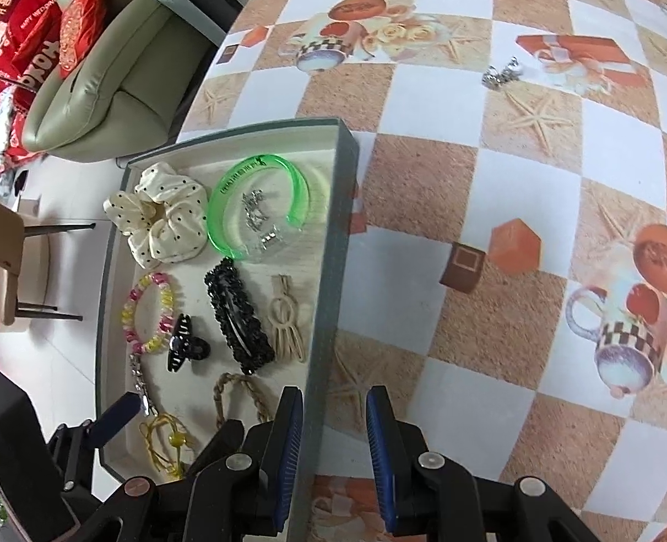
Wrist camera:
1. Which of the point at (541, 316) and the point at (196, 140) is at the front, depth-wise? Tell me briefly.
Closer: the point at (541, 316)
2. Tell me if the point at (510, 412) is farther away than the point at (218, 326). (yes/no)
No.
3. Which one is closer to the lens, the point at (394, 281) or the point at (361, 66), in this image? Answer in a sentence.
It looks like the point at (394, 281) is nearer.
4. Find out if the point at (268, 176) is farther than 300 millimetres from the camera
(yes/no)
No.
